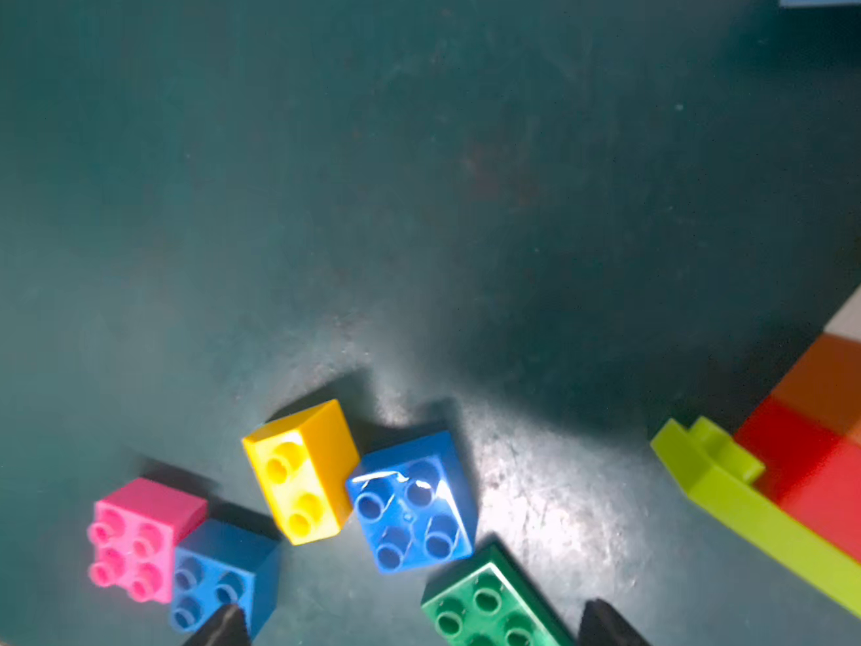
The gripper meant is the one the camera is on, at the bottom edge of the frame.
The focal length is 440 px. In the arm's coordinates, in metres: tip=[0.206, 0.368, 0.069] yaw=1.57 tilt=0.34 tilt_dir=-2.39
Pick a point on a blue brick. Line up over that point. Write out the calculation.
Blue brick: pixel (408, 488)
Going straight down, the gripper lands at: (432, 539)
Error right in the picture ≈ -0.008 m
Error up in the picture ≈ 0.014 m
Picture right, in the arm's axes = (cos(yaw), sin(yaw)) = (cos(1.57), sin(1.57)) = (0.001, 1.000)
Picture up, in the arm's axes = (-sin(yaw), cos(yaw)) = (-1.000, 0.001)
Move = error right × picture right + error up × picture up = -0.008 × (0.001, 1.000) + 0.014 × (-1.000, 0.001) = (-0.014, -0.008) m
Target = tip + move = (0.206, 0.368) + (-0.014, -0.008) = (0.192, 0.360) m
Distance to move = √((-0.014)² + (-0.008)²) = 0.016 m
Lined up before the move (within 0.02 m)? 0.016 < 0.02, so yes
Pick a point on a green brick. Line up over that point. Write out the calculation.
Green brick: pixel (509, 638)
Going straight down, the gripper lands at: (432, 539)
Error right in the picture ≈ 0.024 m
Error up in the picture ≈ -0.038 m
Picture right, in the arm's axes = (cos(yaw), sin(yaw)) = (cos(1.57), sin(1.57)) = (0.001, 1.000)
Picture up, in the arm's axes = (-sin(yaw), cos(yaw)) = (-1.000, 0.001)
Move = error right × picture right + error up × picture up = 0.024 × (0.001, 1.000) + (-0.038) × (-1.000, 0.001) = (0.038, 0.024) m
Target = tip + move = (0.206, 0.368) + (0.038, 0.024) = (0.244, 0.392) m
Distance to move = √(0.038² + 0.024²) = 0.045 m
Lined up before the move (within 0.02 m)? 0.045 ≥ 0.02, so no
